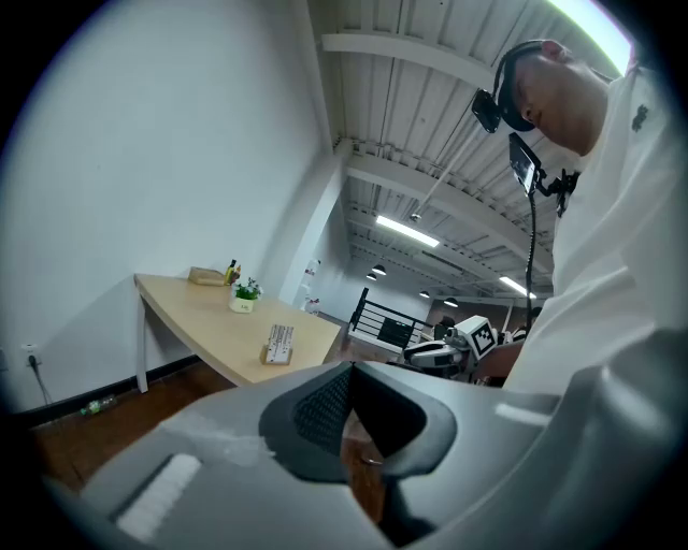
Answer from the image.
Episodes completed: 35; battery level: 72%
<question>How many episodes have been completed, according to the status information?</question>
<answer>35 episodes</answer>
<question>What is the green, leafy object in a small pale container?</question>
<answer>It is a small potted plant.</answer>
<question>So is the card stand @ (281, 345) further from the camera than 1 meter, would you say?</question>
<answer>nope</answer>
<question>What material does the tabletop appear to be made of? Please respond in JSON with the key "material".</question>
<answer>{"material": "wood"}</answer>
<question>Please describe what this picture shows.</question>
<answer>The picture shows an indoor space with a table holding several small items beside a pale wall, a person in white wearing head-mounted equipment on the right, and a gripper in the foreground.</answer>
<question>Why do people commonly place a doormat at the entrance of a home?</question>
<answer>A doormat allows people to wipe dirt and moisture from their shoes before entering.</answer>
